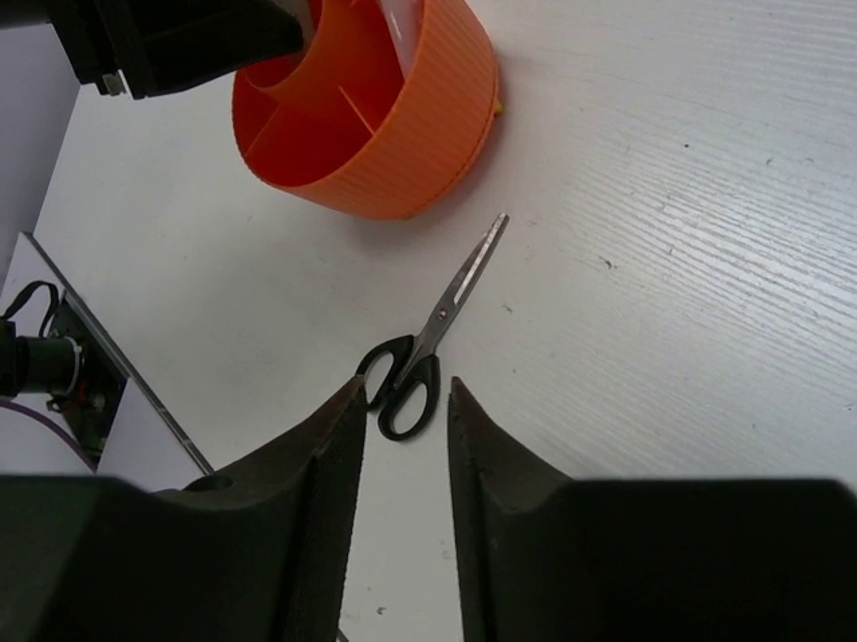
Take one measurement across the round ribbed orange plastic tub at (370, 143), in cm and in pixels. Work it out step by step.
Actual span ≈ 16.0 cm
Edges: (233, 109), (494, 109)
Span in the image = 494 − 233 = 261 px
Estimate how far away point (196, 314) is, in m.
0.488
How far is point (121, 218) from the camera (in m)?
0.593
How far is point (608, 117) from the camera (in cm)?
28.4
